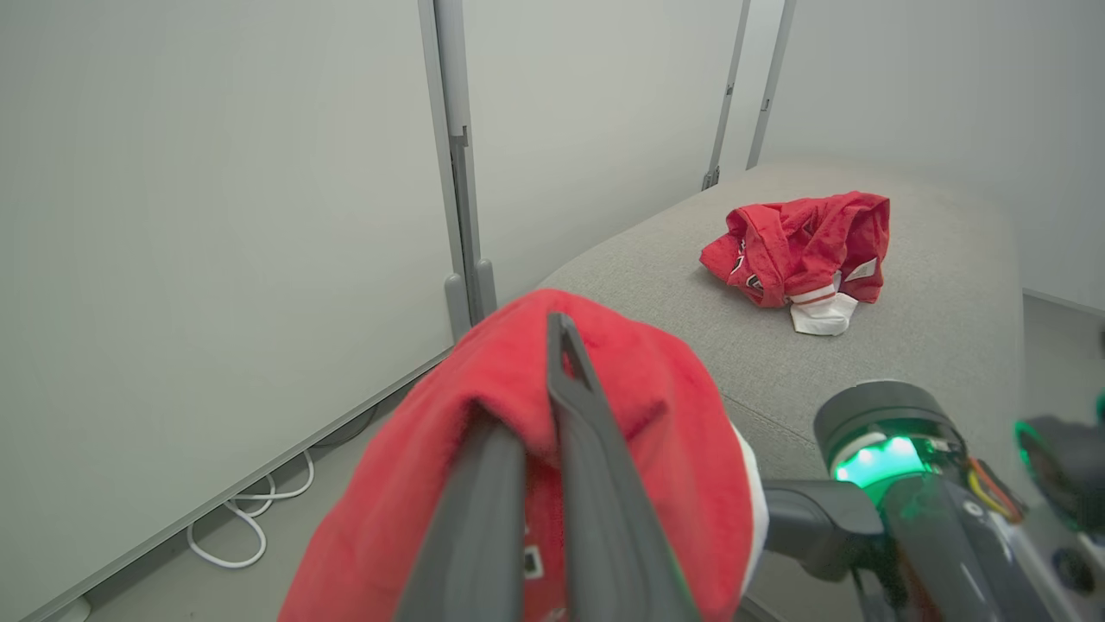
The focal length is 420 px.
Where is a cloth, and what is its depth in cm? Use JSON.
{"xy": [799, 253], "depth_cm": 45.3}
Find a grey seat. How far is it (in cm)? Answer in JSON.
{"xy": [937, 335], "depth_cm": 44.7}
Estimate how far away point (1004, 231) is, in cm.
72.2
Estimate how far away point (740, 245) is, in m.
0.52
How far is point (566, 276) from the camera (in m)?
0.61
